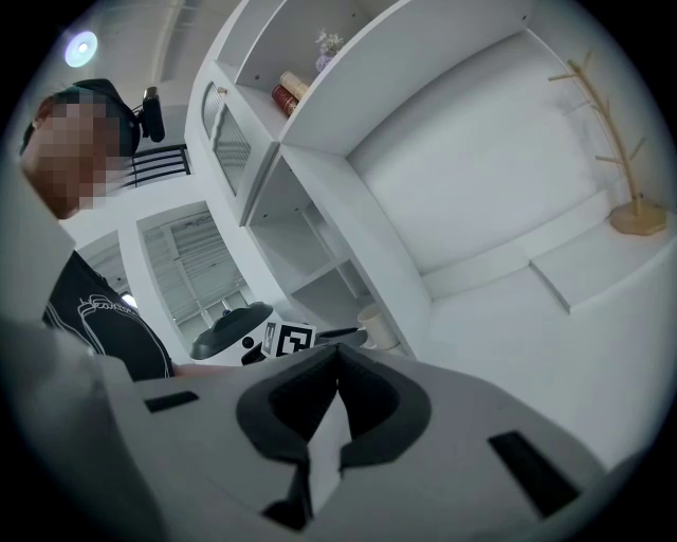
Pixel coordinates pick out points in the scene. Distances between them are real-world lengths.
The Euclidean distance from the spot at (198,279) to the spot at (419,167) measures one hundred seventy-two inches.
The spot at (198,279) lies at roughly one hundred seventeen inches from the camera.
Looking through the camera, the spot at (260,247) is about seventeen inches away.
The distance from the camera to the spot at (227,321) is twenty-five inches.
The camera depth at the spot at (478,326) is ten inches.
